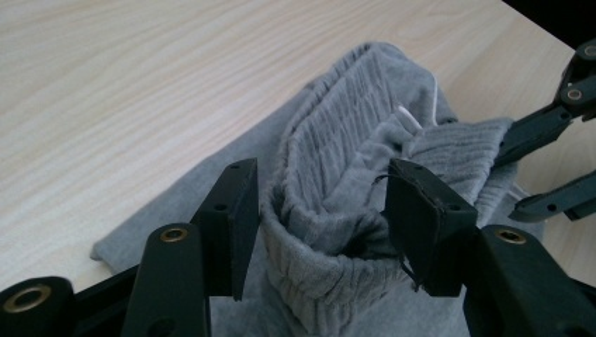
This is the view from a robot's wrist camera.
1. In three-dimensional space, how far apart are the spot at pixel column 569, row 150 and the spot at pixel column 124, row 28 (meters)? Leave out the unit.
0.386
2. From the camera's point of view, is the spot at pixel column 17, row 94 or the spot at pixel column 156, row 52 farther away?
spot at pixel column 156, row 52
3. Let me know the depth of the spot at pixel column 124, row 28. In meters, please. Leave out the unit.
0.221
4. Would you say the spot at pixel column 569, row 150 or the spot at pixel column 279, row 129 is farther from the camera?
spot at pixel column 569, row 150
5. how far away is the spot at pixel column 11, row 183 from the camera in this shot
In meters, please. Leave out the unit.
0.154
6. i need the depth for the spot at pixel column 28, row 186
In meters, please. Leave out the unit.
0.155
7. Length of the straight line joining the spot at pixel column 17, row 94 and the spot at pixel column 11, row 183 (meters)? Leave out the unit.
0.059
